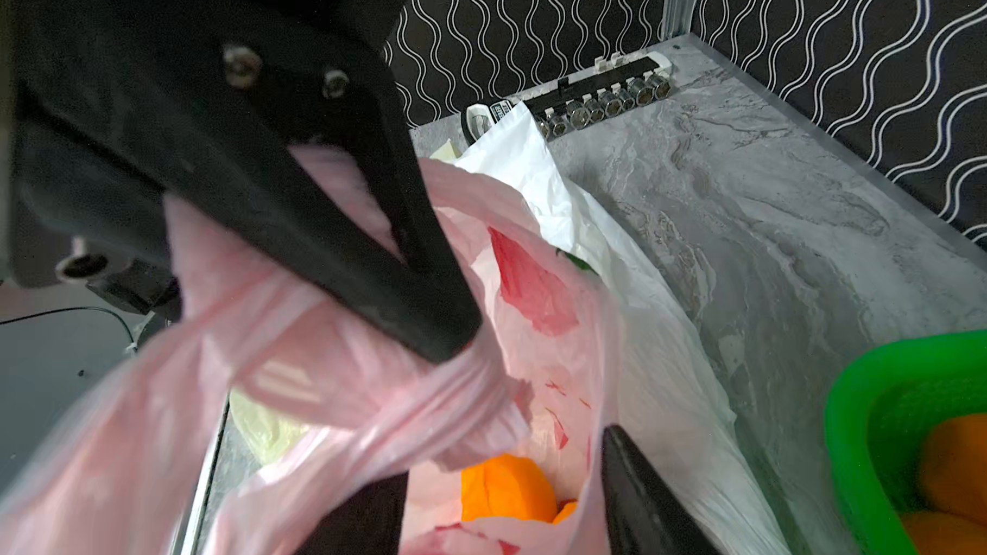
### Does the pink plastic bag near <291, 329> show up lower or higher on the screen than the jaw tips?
Higher.

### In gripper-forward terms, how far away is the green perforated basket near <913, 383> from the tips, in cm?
9.2

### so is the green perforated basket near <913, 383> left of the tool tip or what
No.

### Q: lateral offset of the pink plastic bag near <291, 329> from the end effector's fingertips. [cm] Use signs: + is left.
3.6

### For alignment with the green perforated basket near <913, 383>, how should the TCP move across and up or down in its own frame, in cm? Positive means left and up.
[-23.2, -7.2]

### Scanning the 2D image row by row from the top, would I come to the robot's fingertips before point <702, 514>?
Yes.

